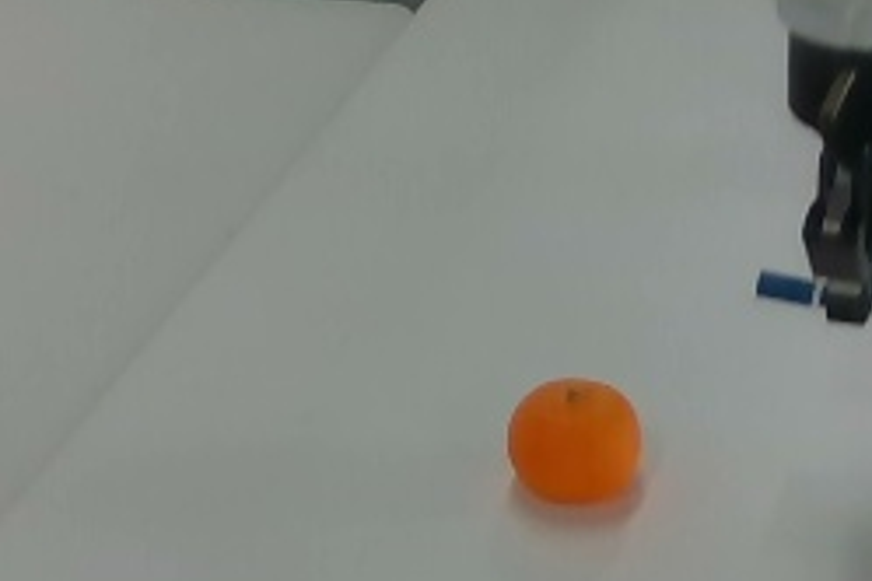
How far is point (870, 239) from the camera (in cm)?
108.6
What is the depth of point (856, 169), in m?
1.04
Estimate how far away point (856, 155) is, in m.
1.04
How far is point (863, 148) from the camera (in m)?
1.03
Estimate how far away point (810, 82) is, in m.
1.03
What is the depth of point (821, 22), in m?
0.99
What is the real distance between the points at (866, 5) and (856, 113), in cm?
6.2
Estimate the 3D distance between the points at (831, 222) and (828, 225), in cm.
0.2
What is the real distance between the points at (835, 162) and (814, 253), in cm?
4.7
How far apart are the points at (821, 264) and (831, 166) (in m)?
0.06
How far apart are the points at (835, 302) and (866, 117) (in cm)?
12.6
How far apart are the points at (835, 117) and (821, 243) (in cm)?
6.2
